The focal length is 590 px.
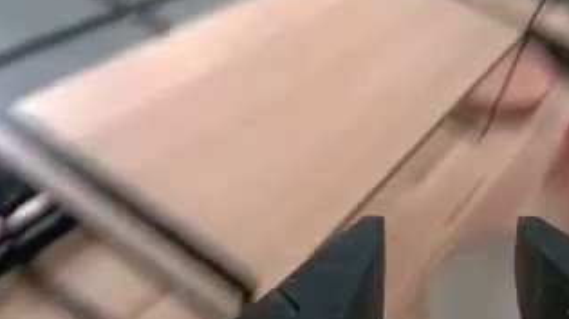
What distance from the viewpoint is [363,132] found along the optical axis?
14.97 inches

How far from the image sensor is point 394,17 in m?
0.49

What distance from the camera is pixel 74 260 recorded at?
0.47 metres

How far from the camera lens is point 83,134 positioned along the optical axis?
1.175 ft

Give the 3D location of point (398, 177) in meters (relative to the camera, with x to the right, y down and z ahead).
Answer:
(0.112, 0.018, 0.564)

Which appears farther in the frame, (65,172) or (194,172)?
(194,172)

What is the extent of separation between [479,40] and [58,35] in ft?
5.97

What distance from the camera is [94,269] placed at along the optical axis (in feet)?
1.54

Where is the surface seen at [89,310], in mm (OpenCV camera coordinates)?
(-132, 105, 444)

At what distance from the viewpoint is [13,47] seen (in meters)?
1.97

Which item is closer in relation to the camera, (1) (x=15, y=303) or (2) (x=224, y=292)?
(2) (x=224, y=292)

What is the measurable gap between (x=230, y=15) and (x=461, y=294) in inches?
11.44

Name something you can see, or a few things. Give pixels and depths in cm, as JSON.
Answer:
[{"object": "shelf", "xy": [277, 103], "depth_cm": 39.4}]

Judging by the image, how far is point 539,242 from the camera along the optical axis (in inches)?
3.41

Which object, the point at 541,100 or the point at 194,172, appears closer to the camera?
the point at 194,172

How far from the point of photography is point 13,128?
35.3 centimetres

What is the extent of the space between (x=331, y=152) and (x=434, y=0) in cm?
24.0

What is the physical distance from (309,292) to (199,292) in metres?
0.20
